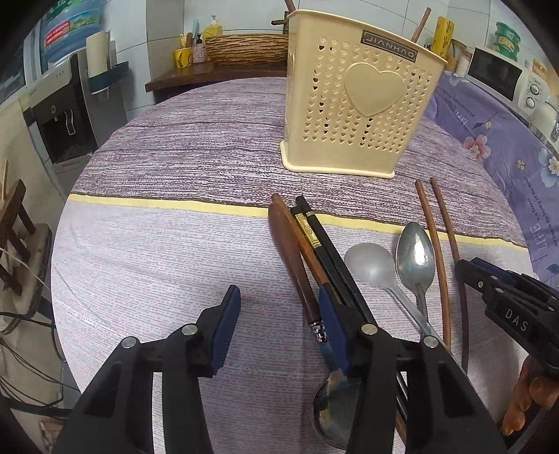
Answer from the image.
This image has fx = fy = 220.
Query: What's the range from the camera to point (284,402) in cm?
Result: 9.2
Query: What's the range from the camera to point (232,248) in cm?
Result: 15.1
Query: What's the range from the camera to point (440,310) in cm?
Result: 12.8
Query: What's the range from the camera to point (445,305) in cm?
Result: 12.9
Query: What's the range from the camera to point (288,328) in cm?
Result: 12.0
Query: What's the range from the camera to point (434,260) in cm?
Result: 14.0
